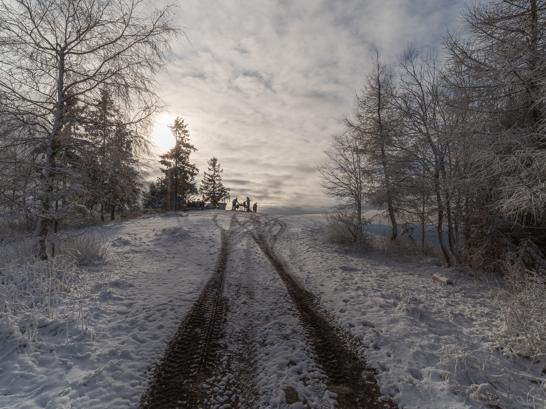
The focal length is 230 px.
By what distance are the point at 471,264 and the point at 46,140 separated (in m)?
13.8

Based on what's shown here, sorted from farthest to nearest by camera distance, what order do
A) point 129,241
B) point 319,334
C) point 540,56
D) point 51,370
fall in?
point 129,241
point 540,56
point 319,334
point 51,370

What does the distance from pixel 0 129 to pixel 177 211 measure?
2197cm

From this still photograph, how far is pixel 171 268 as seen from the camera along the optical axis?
7829 millimetres

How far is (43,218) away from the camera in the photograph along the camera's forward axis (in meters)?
6.15

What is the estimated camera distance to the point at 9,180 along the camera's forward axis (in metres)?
5.63

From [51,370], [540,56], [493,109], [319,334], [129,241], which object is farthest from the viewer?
[129,241]

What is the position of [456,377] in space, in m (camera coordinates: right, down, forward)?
(2.48, 2.33, 3.02)

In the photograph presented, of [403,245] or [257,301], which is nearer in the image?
[257,301]

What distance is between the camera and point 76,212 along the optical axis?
6327mm

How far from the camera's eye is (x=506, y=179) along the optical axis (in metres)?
5.89

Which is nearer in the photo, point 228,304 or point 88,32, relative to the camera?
point 228,304

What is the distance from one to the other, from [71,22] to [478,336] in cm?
1156

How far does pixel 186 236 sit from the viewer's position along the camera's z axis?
1236 centimetres

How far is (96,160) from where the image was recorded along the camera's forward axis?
6418 millimetres

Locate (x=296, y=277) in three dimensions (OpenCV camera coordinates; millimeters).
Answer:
(787, 2298, 7299)

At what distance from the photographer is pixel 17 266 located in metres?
5.88

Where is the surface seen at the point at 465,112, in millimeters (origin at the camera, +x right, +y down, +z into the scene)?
(5576, -2641, 6484)

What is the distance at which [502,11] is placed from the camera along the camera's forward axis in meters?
6.08

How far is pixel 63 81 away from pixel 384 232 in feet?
47.9

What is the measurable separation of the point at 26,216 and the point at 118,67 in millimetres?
4531

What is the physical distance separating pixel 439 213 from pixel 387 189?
2.24 m
